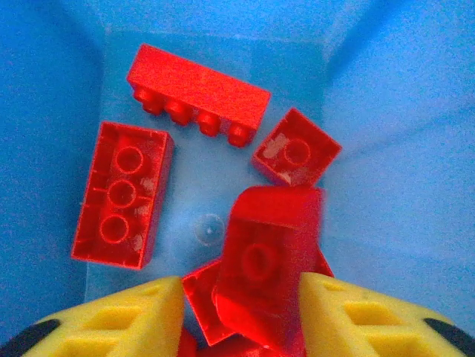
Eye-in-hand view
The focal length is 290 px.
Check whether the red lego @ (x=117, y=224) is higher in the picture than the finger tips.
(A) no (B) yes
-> B
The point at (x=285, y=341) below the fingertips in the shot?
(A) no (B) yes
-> B
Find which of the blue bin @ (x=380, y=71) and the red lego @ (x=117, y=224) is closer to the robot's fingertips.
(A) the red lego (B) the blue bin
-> A
